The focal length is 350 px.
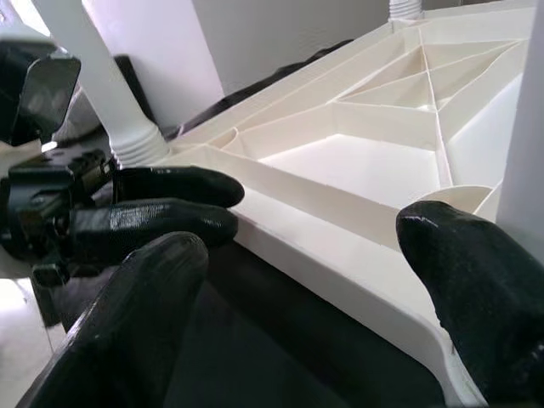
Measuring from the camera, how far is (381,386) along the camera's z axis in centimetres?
12.7

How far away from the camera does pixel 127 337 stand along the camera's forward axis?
0.060 m

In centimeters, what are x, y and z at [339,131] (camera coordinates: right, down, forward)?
(5.9, -6.0, 30.1)

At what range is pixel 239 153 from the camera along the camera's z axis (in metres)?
0.291

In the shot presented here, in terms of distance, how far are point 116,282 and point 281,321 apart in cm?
11.2

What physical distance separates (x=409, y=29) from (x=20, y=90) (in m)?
0.400

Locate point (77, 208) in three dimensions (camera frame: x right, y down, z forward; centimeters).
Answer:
(-8.3, 0.4, 14.6)

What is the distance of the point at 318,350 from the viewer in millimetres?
149

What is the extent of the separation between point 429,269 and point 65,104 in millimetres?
174

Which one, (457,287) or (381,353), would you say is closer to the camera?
(457,287)

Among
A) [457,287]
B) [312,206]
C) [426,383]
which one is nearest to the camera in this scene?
[457,287]

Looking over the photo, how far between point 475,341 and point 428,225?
0.027 meters

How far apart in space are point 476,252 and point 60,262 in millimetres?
145

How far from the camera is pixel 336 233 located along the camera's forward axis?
0.179m

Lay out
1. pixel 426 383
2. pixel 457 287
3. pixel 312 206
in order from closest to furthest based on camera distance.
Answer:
pixel 457 287 → pixel 426 383 → pixel 312 206

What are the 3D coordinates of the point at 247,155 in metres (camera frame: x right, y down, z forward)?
(-0.021, -0.038, 0.294)

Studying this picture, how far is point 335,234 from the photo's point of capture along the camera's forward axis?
178 millimetres

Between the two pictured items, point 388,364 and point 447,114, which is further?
point 447,114

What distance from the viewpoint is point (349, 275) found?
0.144 metres

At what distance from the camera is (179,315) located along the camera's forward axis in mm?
80

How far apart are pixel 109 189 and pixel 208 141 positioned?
0.128 meters

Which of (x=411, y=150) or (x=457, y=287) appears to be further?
(x=411, y=150)

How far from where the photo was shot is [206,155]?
276 millimetres
